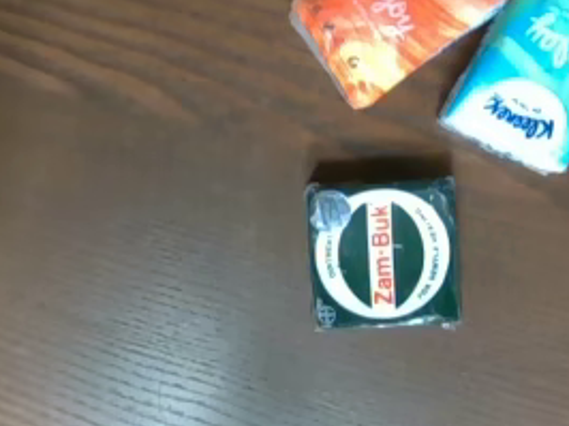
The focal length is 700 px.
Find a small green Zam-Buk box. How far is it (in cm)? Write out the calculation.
Location: (383, 227)
Opposite edges: (311, 259), (456, 252)
Span in the image = √((456 − 311)² + (259 − 252)²) = 145 px
True span ≈ 6.0 cm
Depth = focal length × true span ÷ span in the image = 700 × 6.0 ÷ 145 = 29.0 cm
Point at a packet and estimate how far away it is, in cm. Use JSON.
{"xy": [531, 93], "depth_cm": 27.0}
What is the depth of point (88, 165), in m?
0.337
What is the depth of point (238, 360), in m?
0.338
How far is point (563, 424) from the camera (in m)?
0.315
